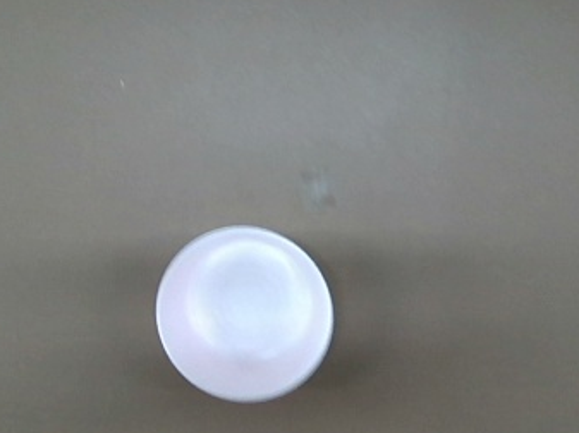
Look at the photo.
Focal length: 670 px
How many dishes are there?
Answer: Just one
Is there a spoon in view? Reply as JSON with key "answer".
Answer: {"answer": "no"}
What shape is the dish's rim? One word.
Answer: Round
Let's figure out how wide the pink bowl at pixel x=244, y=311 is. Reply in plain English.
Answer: In reality, the pink bowl at pixel x=244, y=311 is 12.6 centimetres wide.
